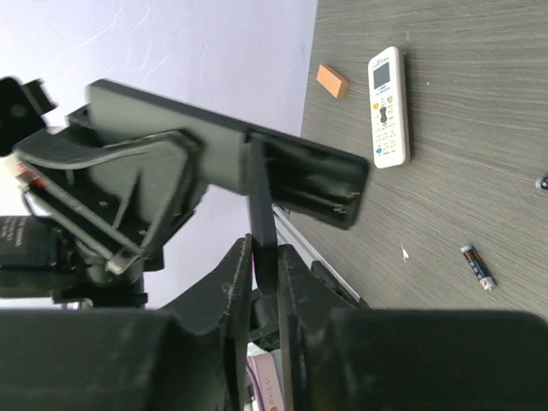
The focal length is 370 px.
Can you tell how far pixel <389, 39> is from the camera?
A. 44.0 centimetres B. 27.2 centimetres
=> A. 44.0 centimetres
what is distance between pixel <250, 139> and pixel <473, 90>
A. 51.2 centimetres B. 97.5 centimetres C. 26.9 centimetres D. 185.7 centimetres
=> C. 26.9 centimetres
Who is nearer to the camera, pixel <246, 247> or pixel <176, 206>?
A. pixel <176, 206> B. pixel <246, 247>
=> B. pixel <246, 247>
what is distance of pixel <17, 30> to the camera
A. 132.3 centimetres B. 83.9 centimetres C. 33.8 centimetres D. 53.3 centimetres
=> D. 53.3 centimetres
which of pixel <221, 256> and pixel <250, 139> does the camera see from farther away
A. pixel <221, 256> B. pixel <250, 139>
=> A. pixel <221, 256>
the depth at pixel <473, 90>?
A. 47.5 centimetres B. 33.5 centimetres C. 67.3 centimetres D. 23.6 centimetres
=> B. 33.5 centimetres
